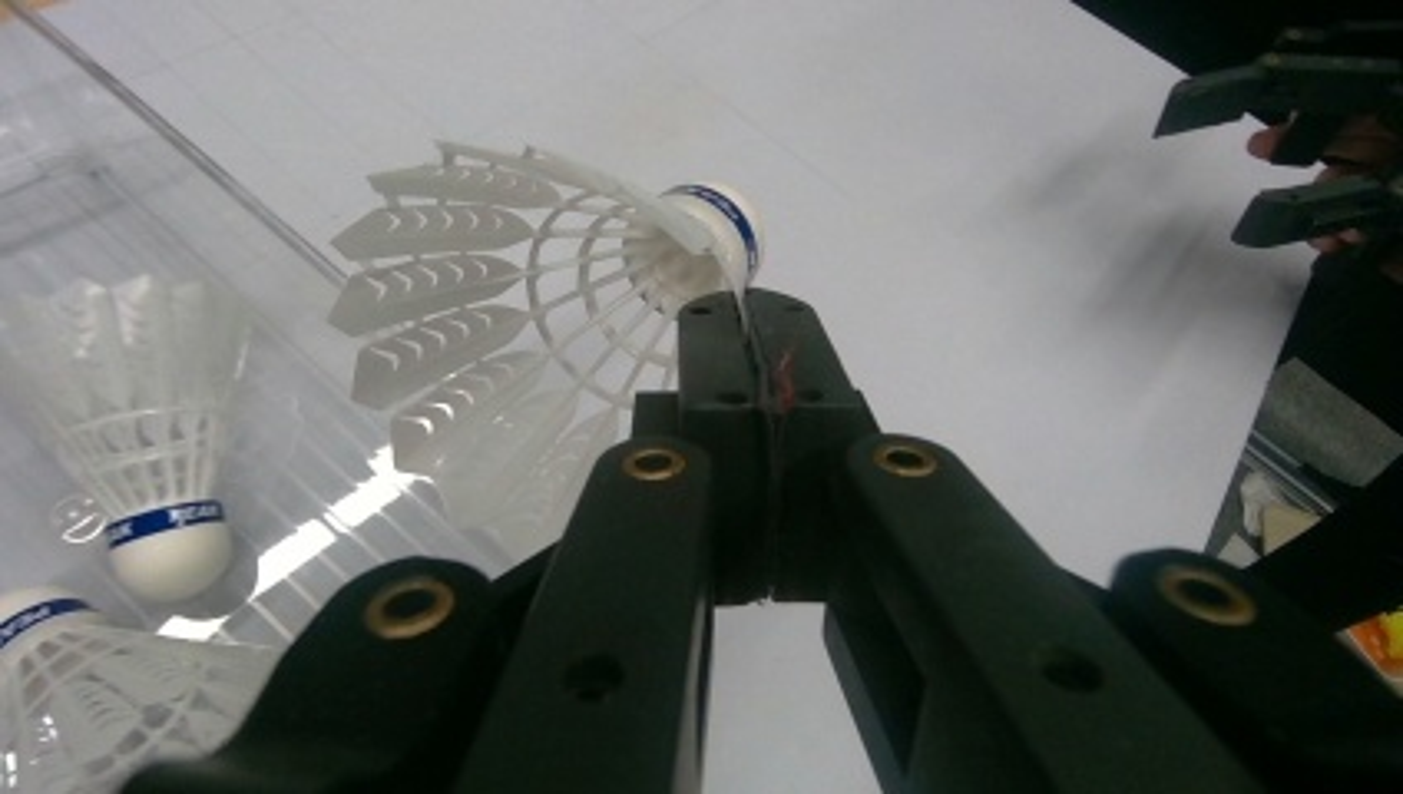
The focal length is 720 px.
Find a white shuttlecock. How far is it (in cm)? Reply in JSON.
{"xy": [124, 352], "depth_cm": 17.8}
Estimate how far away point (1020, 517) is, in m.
0.283
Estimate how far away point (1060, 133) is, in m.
0.415
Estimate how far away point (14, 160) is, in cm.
25.4
